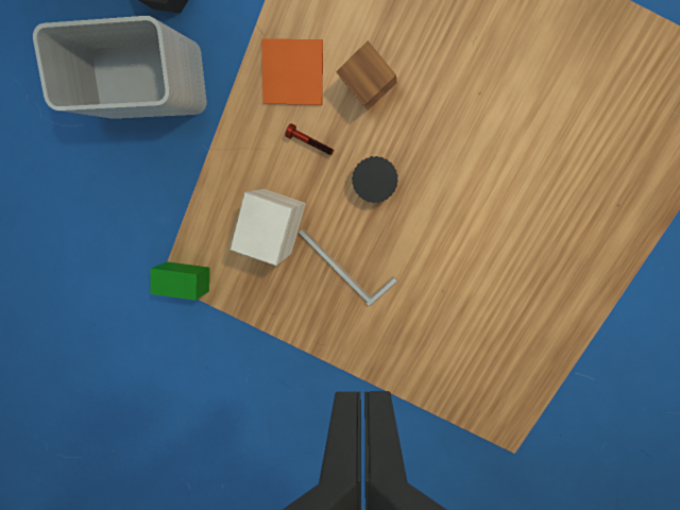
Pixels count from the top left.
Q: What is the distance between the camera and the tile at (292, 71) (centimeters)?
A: 32.3 cm
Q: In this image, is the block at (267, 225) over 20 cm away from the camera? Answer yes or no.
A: yes
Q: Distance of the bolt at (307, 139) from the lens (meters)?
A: 0.327 m
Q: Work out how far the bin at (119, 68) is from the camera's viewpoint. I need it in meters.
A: 0.346 m
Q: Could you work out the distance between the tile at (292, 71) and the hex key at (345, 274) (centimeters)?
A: 16.3 cm
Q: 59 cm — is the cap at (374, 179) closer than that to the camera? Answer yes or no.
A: yes
